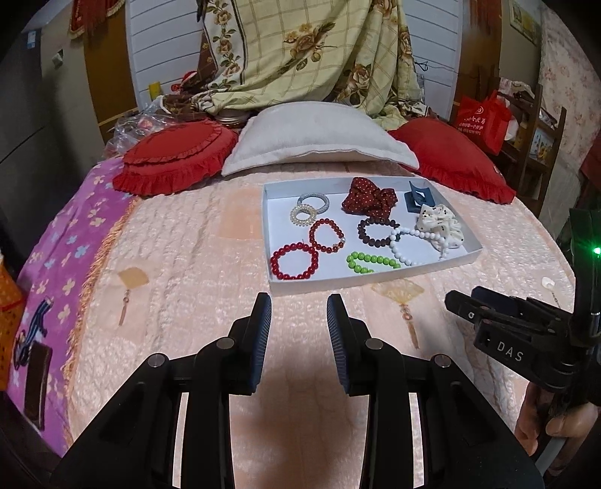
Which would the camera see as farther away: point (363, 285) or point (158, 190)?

My answer is point (158, 190).

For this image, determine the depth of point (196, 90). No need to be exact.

Looks like 0.77 meters.

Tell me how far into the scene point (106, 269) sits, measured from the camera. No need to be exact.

0.30 meters or so.

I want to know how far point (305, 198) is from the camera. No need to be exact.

That's 0.41 meters.

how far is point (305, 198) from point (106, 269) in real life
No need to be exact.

Best guess: 0.39 meters.

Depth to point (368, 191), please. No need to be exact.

It's about 0.39 meters away.

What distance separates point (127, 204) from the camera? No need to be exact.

The camera is 0.43 meters from point (127, 204).

